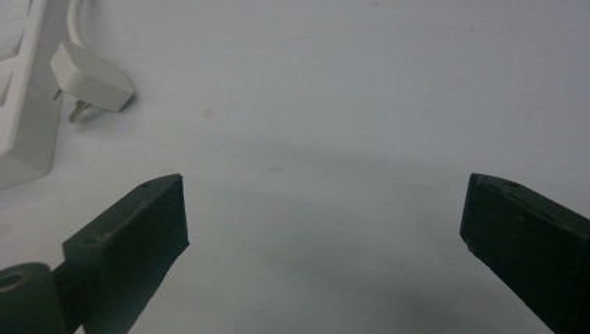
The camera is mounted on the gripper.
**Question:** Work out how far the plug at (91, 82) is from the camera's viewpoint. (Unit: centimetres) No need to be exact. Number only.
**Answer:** 17

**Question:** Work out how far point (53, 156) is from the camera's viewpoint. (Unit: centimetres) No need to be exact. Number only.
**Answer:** 18

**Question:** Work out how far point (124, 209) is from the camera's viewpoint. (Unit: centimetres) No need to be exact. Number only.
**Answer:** 7

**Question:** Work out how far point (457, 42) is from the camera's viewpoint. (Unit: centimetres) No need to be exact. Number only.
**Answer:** 18

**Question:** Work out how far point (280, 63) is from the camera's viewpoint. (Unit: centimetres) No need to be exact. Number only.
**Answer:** 19

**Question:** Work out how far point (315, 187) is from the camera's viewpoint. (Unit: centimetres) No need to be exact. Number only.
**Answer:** 15

